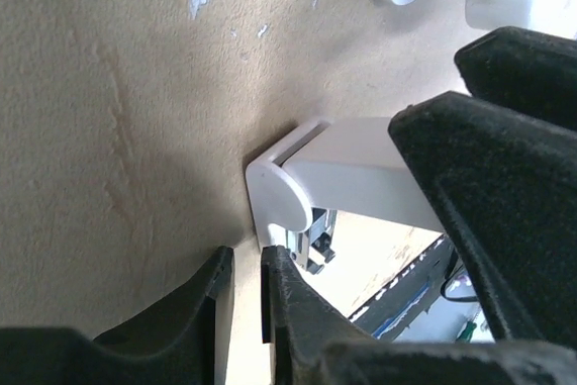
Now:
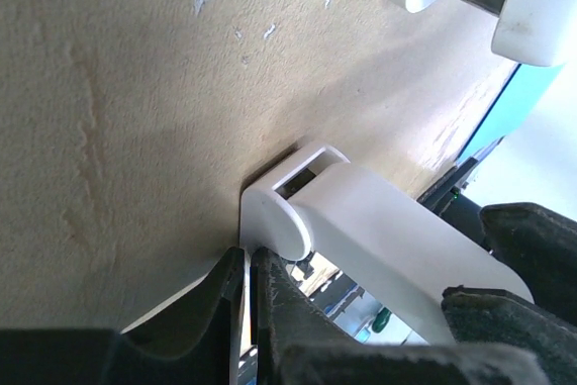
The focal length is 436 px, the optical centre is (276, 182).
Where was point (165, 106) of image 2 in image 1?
[178, 96]
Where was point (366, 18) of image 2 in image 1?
[359, 16]
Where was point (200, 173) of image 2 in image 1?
[219, 158]
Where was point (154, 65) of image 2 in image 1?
[163, 60]
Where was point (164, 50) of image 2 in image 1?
[170, 48]
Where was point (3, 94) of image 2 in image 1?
[51, 83]
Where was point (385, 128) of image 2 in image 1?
hidden
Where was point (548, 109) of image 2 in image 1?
out of view
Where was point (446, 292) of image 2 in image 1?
moved
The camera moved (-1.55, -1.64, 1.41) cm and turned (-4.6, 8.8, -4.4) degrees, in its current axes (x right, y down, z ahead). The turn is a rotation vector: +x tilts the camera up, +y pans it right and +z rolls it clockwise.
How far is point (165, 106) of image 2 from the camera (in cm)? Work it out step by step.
Match in image 1: (178, 96)
Lens distortion: small
Without the rotation = (178, 96) rotated by (4.6, -8.8, 4.4) degrees = (111, 43)
Shift in y = 43 - 106 = -63 px
Pixels from centre = 43 - 182 = -139 px
Depth = (focal length * move down - pixels from centre * move ahead) / shift = (436 * (-1.64) - (-139) * 1.41) / (-63) = (-715.04 - (-195.99)) / (-63) = -519.05 / (-63) = 8.2 cm
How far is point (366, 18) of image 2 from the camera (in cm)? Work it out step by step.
Match in image 1: (359, 16)
Lens distortion: small
Without the rotation = (359, 16) rotated by (4.6, -8.8, 4.4) degrees = (307, -17)
Shift in x = 307 - 366 = -59 px
Pixels from centre = 307 - 276 = 31 px
Depth = (focal length * move right - pixels from centre * move ahead) / shift = (436 * (-1.55) - 31 * 1.41) / (-59) = (-675.8 - 43.71) / (-59) = -719.51 / (-59) = 12.2 cm
